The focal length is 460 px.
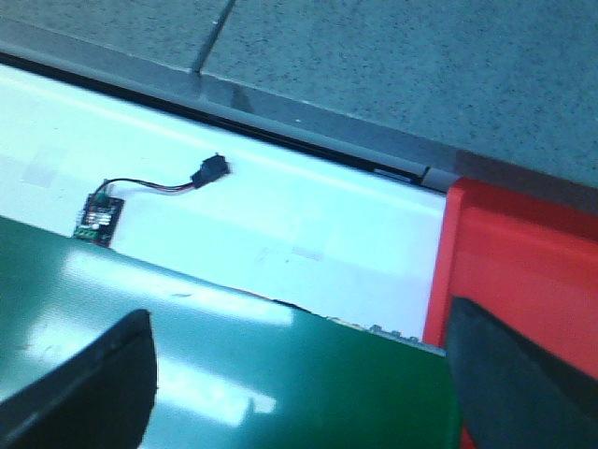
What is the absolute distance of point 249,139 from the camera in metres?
0.48

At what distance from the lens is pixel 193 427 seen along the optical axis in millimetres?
312

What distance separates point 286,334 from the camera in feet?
1.11

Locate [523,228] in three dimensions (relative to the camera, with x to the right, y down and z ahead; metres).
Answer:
(0.221, 0.014, 0.451)

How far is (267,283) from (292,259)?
3.3cm

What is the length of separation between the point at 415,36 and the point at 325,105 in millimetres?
116

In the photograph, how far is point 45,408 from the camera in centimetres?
7.2

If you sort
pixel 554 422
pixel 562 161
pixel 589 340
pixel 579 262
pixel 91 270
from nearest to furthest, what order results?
pixel 554 422
pixel 91 270
pixel 562 161
pixel 589 340
pixel 579 262

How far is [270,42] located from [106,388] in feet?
1.25

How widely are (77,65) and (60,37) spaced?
0.200 ft

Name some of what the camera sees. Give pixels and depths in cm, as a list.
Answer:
- red tray (518, 271): 43.5 cm

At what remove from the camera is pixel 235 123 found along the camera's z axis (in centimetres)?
49.1

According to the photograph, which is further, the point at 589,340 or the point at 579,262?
the point at 579,262

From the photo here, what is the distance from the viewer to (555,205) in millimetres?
423

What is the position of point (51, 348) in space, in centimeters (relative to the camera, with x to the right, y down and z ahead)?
(-17.3, 9.5, 32.9)

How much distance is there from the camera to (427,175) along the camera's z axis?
1.531ft

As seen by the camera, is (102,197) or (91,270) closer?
(91,270)

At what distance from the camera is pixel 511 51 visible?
423mm
